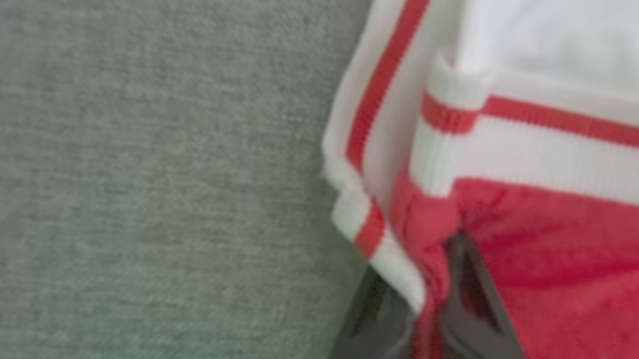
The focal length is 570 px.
**Question:** Is pixel (500, 6) less than 4.1 cm away from where the picture was taken?
**Answer:** no

**Question:** Range to pixel (155, 185), in centimeters? A rough figure will do.
**Answer:** about 10 cm

**Question:** How far does pixel (279, 151) lie from the point of view of this shot, in centimeters? A rough figure will do.
**Answer:** about 10 cm

**Question:** Give me the range from the camera to pixel (310, 249). (Unit: centimeters) A rough figure will do.
**Answer:** about 10 cm

**Question:** What is the distance between the camera and pixel (72, 304), in centimeters? A rough figure will do.
**Answer:** about 10 cm

**Question:** From the viewpoint of this shot, is pixel (413, 286) under 20 cm away?
**Answer:** yes

**Question:** Is the gap between the camera and pixel (420, 195) smaller than 20 cm?
**Answer:** yes

